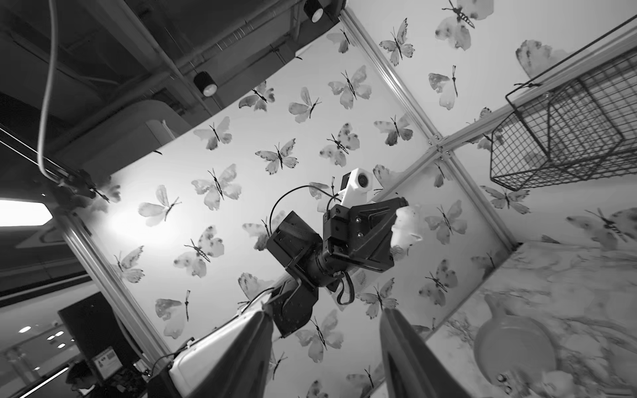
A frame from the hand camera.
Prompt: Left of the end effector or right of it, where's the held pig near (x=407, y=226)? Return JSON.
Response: {"answer": "right"}

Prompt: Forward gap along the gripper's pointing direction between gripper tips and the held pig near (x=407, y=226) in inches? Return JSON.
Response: {"answer_in": 5.2}

